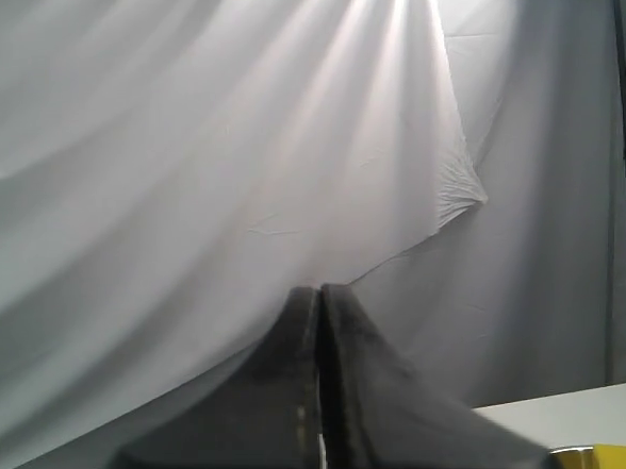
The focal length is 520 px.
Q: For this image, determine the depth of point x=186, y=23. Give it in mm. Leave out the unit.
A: 1054
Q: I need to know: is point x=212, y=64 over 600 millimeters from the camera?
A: Yep
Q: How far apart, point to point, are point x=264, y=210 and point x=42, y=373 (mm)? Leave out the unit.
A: 589
